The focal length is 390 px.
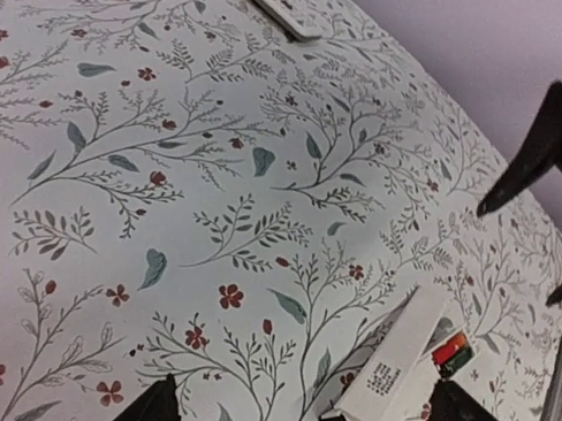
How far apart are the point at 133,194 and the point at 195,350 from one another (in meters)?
0.106

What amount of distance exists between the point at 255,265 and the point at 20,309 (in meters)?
0.148

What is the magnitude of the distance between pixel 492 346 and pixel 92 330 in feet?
1.078

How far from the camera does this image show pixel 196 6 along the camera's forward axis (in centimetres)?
40.2

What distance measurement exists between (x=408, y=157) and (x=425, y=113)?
13.3 cm

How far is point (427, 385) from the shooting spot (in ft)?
0.768

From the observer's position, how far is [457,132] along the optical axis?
0.532 meters

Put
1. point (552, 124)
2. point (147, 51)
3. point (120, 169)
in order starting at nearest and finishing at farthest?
point (552, 124) → point (120, 169) → point (147, 51)

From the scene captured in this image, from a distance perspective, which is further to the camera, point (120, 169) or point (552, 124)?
point (120, 169)

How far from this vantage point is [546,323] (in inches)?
14.94

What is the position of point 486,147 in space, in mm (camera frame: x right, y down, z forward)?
(326, -100, 561)

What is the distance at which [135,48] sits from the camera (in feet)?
1.043

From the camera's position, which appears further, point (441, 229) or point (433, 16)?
point (433, 16)

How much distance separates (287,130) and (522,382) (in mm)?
333

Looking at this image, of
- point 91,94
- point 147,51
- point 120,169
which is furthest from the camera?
point 147,51

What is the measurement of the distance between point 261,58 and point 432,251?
0.264 m

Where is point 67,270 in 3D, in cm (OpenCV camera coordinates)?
(-11.9, 3.4, 19.6)

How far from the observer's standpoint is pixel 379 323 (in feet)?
0.900

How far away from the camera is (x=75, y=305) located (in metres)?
0.189

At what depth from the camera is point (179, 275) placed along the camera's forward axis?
0.228 meters

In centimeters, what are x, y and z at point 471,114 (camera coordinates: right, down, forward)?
(33.7, -17.1, 62.7)

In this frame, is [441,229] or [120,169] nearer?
[120,169]

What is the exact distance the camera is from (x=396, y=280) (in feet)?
1.004
